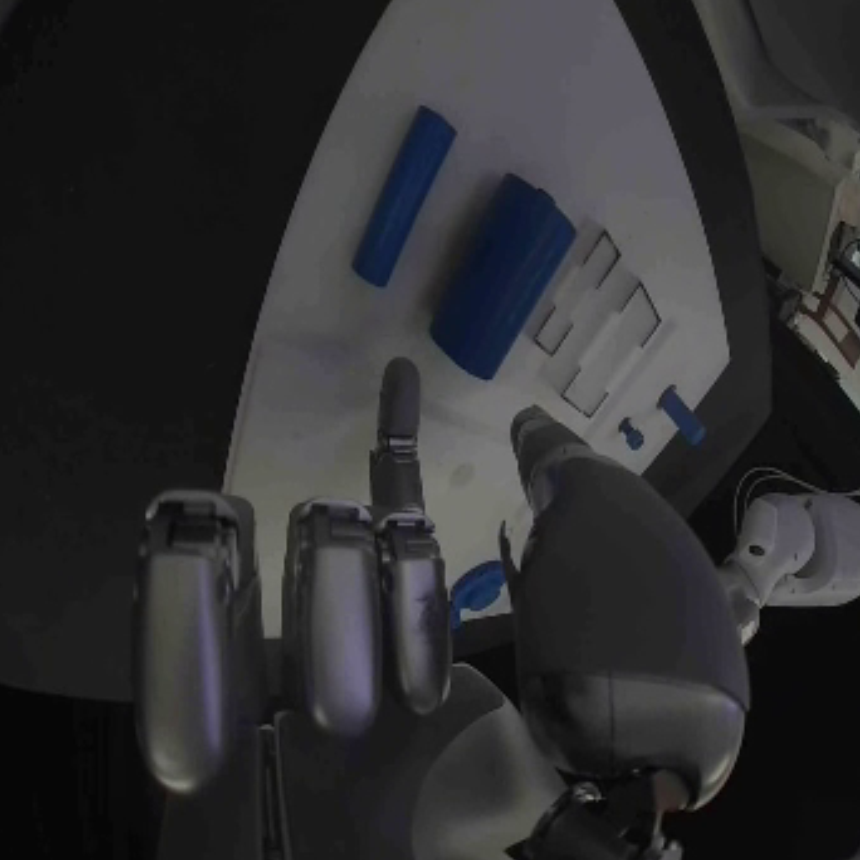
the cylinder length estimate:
0.059 m
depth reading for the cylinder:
0.109 m
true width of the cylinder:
0.030 m
